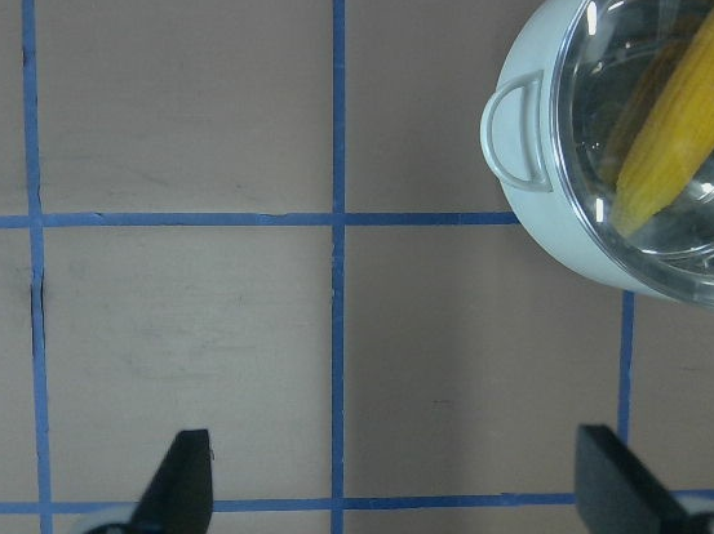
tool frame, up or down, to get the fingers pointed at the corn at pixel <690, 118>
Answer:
up
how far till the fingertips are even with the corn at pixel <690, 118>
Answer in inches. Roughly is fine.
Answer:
9
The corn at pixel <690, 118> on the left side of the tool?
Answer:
No
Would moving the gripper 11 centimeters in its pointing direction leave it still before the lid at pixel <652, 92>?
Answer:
Yes
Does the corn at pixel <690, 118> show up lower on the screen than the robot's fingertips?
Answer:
No
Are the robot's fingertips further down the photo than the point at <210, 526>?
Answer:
No
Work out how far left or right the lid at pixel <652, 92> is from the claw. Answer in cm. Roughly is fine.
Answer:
right by 21
